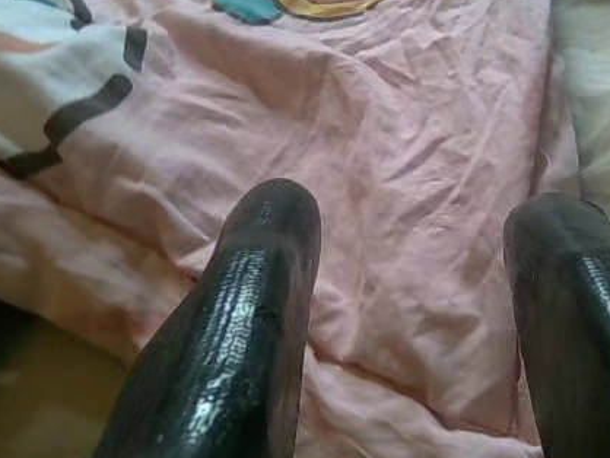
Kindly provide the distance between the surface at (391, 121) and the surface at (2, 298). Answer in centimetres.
Roughly 17.2cm in a straight line.

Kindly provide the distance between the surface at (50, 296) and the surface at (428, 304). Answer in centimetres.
Roughly 14.7cm in a straight line.

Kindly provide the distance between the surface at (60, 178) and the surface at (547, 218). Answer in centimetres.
Roughly 21.0cm in a straight line.

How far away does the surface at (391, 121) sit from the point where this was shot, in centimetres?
Depth: 24.4cm.

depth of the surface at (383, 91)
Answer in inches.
I'd estimate 10.0in.

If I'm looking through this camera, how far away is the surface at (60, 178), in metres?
The depth is 0.246m.

